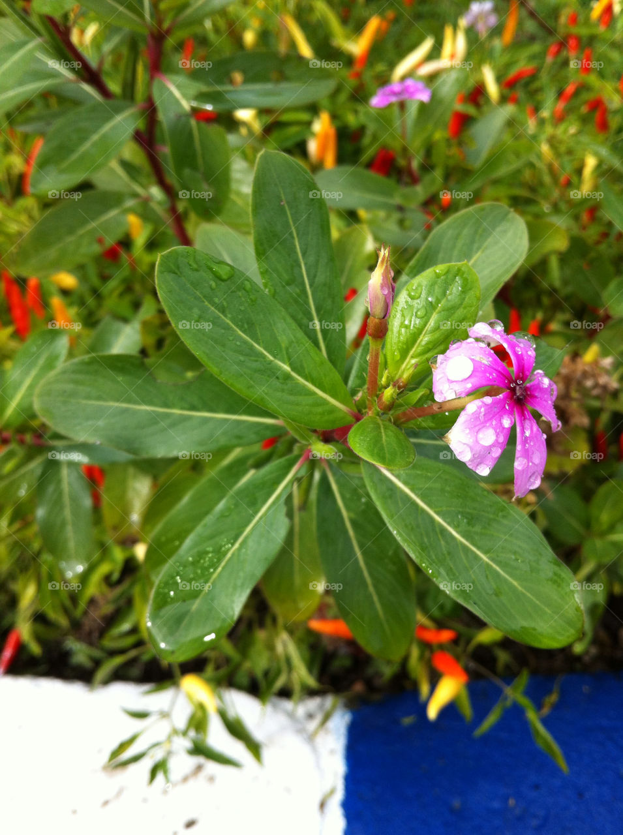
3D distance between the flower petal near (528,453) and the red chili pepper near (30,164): 252 millimetres
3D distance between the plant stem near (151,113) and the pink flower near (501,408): 164 millimetres
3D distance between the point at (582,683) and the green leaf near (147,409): 203 millimetres
